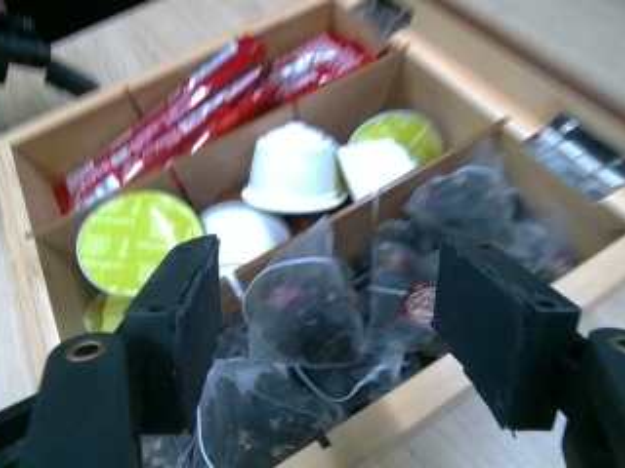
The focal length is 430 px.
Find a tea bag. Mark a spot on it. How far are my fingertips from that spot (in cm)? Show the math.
Where the fingertips would meet: pixel (325, 258), depth ≈ 11.2 cm
Tea bag: pixel (305, 311), depth ≈ 15.3 cm
Forward = object depth - fingertip depth = 15.3 - 11.2 = 4.1 cm
Right of the fingertips ≈ -0.4 cm
Down from the fingertips ≈ 2.1 cm
Total distance = √(forward² + right² + down²) = √(4.1² + (-0.4)² + 2.1²) = 4.6 cm
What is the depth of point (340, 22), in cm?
26.2
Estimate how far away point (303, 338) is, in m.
0.153
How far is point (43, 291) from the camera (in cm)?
17.2
